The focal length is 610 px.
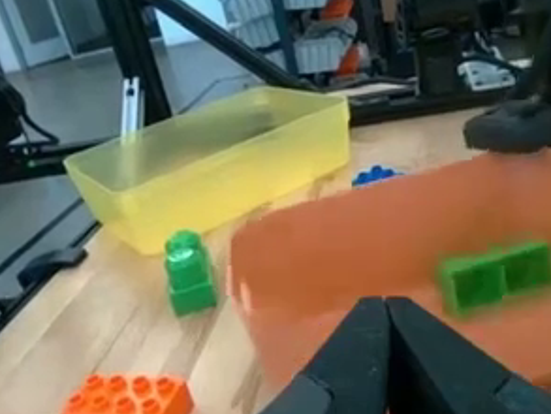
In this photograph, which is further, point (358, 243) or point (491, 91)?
point (491, 91)

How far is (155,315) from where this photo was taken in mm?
447

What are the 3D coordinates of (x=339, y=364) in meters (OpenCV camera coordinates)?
(0.008, 0.020, 0.075)

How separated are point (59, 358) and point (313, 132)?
0.30 meters

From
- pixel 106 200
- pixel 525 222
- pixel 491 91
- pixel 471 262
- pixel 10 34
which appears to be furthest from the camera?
pixel 10 34

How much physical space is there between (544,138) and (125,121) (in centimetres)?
52.4

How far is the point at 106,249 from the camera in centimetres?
58.3

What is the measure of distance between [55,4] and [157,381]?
16.067ft

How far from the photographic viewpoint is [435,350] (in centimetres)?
7.8

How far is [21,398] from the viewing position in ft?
1.29

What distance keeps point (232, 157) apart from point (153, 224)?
9.1 centimetres

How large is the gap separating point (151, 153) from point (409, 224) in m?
0.39

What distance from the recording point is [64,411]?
1.116ft

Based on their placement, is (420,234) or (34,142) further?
(34,142)

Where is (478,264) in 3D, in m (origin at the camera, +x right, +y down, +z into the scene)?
(0.116, 0.033, 0.338)

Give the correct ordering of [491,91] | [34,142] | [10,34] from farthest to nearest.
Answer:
[10,34], [34,142], [491,91]

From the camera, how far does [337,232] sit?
1.204 feet

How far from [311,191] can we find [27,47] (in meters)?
4.76

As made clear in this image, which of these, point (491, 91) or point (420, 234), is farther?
point (491, 91)

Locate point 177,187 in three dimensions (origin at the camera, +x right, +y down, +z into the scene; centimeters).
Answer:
(-8.2, -1.7, 53.0)

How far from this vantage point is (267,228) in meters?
0.36

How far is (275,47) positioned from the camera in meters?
2.96

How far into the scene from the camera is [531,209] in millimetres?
361
